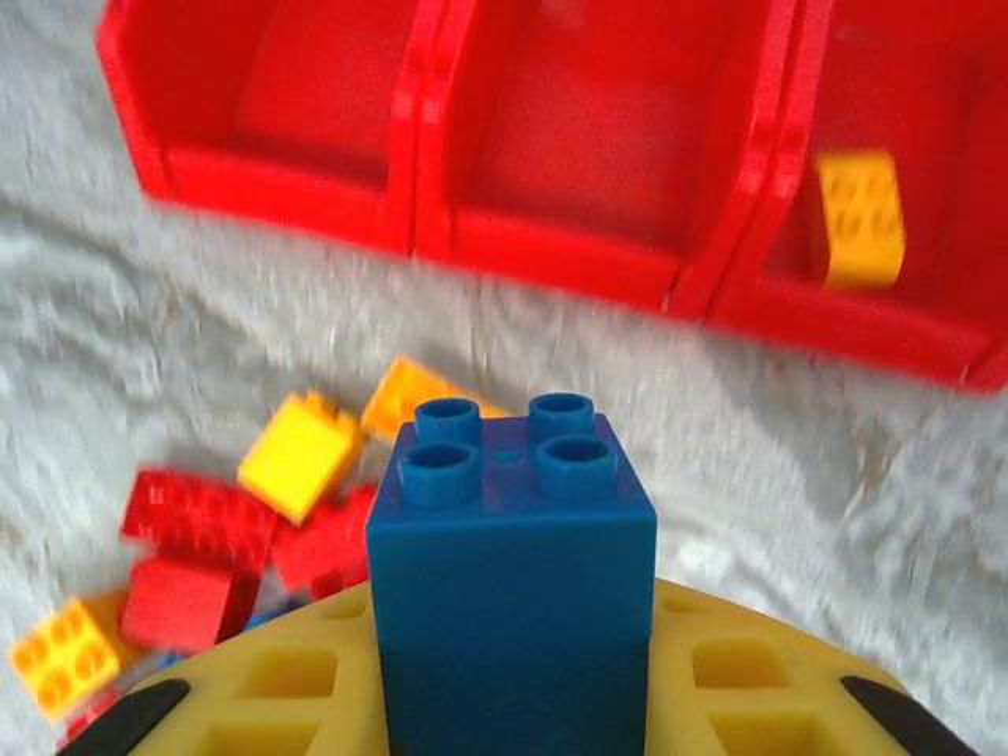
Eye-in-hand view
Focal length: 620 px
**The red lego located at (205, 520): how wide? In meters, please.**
0.032 m

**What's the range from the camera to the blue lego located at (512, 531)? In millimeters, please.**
68 mm

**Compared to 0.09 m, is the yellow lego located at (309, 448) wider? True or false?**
false

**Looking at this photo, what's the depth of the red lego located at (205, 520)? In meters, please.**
0.250 m

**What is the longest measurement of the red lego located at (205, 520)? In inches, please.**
2.5 in

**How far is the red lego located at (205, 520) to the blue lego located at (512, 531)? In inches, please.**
8.8 in

